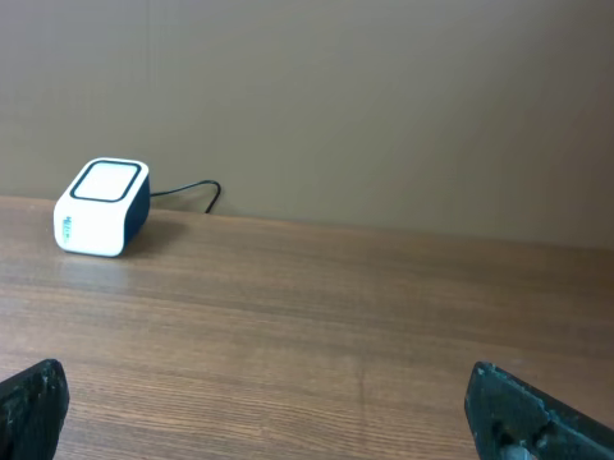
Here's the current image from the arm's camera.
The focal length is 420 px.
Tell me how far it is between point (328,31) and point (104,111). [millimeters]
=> 337 mm
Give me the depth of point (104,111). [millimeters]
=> 580 mm.
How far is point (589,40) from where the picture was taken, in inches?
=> It's about 22.0 in away.
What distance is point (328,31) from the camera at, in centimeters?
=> The camera is 54.6 cm from point (328,31).
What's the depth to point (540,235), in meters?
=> Close to 0.676 m.
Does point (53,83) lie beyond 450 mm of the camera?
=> Yes
